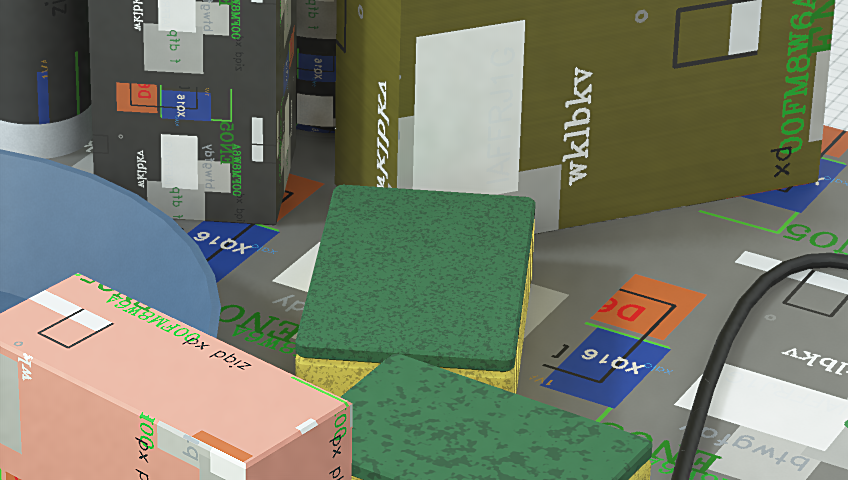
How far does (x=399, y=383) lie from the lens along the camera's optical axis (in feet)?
3.288

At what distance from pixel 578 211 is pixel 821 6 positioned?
0.117 meters

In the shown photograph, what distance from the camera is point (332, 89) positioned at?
121.9cm

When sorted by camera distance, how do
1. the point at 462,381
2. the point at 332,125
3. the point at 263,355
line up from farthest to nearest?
the point at 332,125 > the point at 263,355 > the point at 462,381

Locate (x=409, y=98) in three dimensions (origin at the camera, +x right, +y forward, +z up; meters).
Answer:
(-0.005, 1.118, 0.050)

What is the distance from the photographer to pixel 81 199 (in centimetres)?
110.5

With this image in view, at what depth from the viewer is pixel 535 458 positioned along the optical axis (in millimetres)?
966

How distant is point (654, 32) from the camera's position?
3.759ft

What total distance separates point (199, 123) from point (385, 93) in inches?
2.84

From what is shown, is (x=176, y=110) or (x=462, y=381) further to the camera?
(x=176, y=110)

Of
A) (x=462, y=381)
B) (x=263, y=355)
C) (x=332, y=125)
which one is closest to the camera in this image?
(x=462, y=381)

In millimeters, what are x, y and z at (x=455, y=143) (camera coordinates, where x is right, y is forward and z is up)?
(11, 1135, 35)

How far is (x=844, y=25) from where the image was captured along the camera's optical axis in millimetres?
2841

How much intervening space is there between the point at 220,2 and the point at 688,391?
0.714 ft

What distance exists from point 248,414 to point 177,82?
43.9cm

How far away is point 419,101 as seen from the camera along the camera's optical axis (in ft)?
3.675

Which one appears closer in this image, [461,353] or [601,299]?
[461,353]

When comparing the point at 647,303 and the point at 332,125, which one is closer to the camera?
the point at 647,303

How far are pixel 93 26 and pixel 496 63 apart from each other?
145 mm

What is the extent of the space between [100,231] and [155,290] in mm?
39

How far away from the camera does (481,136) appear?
113.8 cm

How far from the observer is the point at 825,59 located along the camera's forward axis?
46.53 inches

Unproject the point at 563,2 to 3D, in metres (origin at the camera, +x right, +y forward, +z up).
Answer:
(0.050, 1.124, 0.084)
